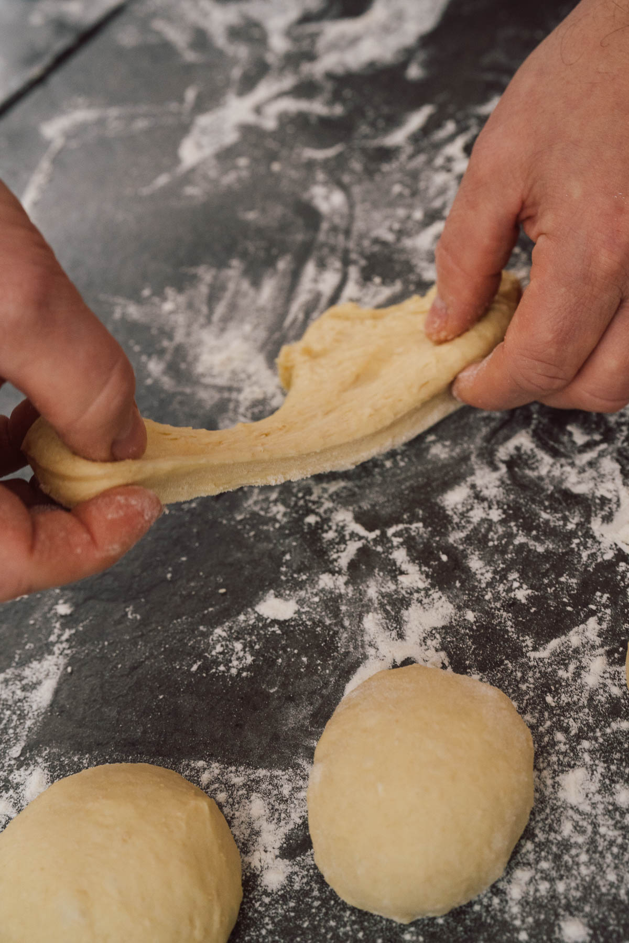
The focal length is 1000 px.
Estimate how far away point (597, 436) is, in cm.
35.4
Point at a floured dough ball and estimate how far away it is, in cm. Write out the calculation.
Pixel: (419, 791)
Edges: (373, 912), (462, 676)
Size in pixels = sqrt((462 - 373)^2 + (912 - 676)^2) = 252 px
Physical size: about 6.7 cm
Depth = focal length * physical size / size in pixels = 1000 * 6.7 / 252 = 26.6 cm
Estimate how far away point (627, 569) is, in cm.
32.0
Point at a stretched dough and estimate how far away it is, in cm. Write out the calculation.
Pixel: (316, 416)
Edges: (56, 499), (508, 321)
Size in pixels = sqrt((508 - 56)^2 + (499 - 321)^2) = 486 px
Physical size: about 17.0 cm
Depth = focal length * physical size / size in pixels = 1000 * 17.0 / 486 = 35.0 cm
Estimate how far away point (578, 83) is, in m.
0.306
